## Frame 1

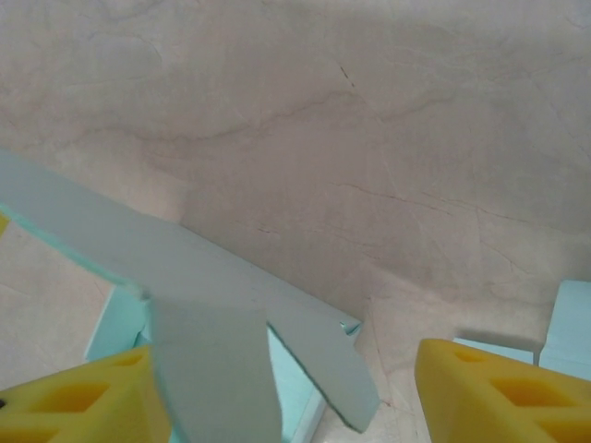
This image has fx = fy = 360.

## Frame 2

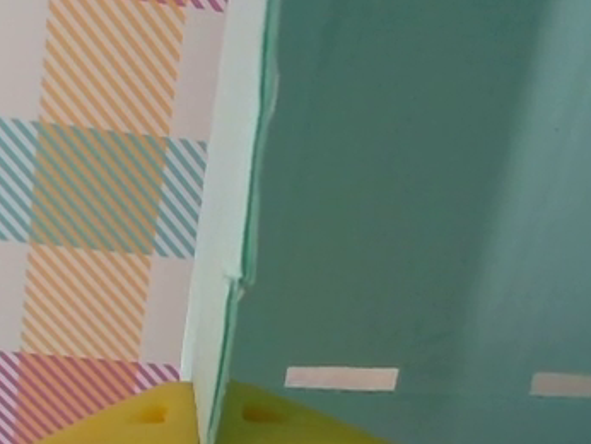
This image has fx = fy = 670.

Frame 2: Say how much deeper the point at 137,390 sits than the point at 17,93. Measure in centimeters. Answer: approximately 9.7 centimeters
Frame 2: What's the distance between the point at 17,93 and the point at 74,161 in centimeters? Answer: approximately 5.8 centimeters
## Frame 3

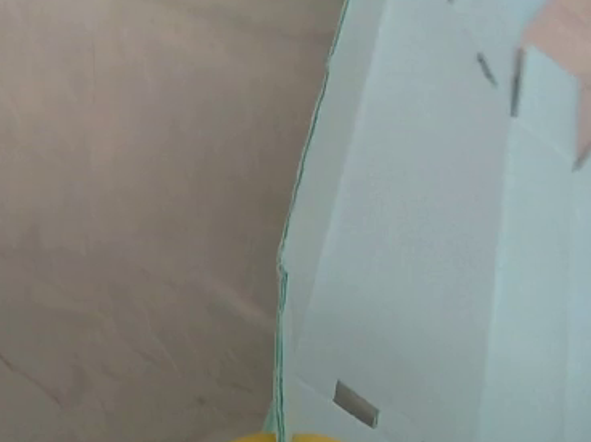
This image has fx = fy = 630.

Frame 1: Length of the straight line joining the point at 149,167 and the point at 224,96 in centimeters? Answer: approximately 8.3 centimeters
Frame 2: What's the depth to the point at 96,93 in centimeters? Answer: approximately 42.4 centimeters
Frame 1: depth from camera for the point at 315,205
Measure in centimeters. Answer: approximately 23.0 centimeters
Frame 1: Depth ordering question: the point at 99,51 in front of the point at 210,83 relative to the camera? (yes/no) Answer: no
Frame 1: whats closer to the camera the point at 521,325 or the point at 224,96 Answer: the point at 521,325
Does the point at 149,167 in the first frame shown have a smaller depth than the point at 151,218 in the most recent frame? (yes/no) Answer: no
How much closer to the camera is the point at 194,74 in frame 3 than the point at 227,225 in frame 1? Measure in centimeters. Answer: 3.6 centimeters
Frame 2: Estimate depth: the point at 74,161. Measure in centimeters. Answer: approximately 43.7 centimeters
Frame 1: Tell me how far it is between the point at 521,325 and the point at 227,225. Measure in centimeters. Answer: approximately 18.3 centimeters
